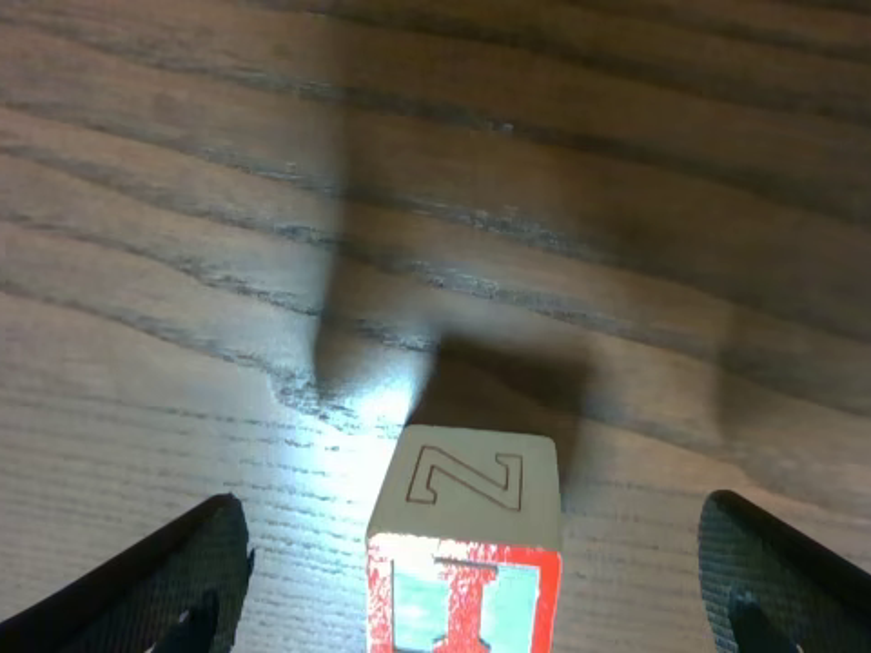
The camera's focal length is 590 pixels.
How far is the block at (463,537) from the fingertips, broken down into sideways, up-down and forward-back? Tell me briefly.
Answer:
0.0 centimeters right, 0.6 centimeters up and 0.6 centimeters back in the hand's frame.
